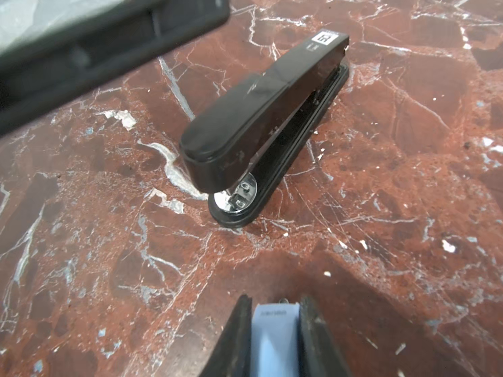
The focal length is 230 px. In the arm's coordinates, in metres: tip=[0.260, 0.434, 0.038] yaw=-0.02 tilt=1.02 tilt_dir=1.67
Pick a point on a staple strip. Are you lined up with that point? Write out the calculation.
Staple strip: at (274, 329)
Where the gripper would land if lowered vertically: (270, 306)
Gap right in the picture ≈ 0.003 m
Gap up in the picture ≈ -0.007 m
Picture right, in the arm's axes = (cos(yaw), sin(yaw)) = (cos(-0.02), sin(-0.02)) = (1.000, -0.020)
Picture up, in the arm's axes = (-sin(yaw), cos(yaw)) = (0.020, 1.000)
Move = gap right × picture right + gap up × picture up = 0.003 × (1.000, -0.020) + (-0.007) × (0.020, 1.000) = (0.003, -0.007) m
New position = tip + move = (0.260, 0.434) + (0.003, -0.007) = (0.263, 0.427) m
Length of the move = √(0.003² + (-0.007)²) = 0.008 m
Lined up (within 0.02 m)? 0.008 < 0.02, so yes
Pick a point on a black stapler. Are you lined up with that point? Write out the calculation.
Black stapler: at (266, 111)
Where the gripper would land if lowered vertically: (270, 306)
Gap right in the picture ≈ 0.002 m
Gap up in the picture ≈ 0.078 m
Picture right, in the arm's axes = (cos(yaw), sin(yaw)) = (cos(-0.02), sin(-0.02)) = (1.000, -0.020)
Picture up, in the arm's axes = (-sin(yaw), cos(yaw)) = (0.020, 1.000)
Move = gap right × picture right + gap up × picture up = 0.002 × (1.000, -0.020) + 0.078 × (0.020, 1.000) = (0.004, 0.078) m
New position = tip + move = (0.260, 0.434) + (0.004, 0.078) = (0.264, 0.512) m
Length of the move = √(0.004² + 0.078²) = 0.078 m
Lined up (within 0.02 m)? 0.078 ≥ 0.02, so no
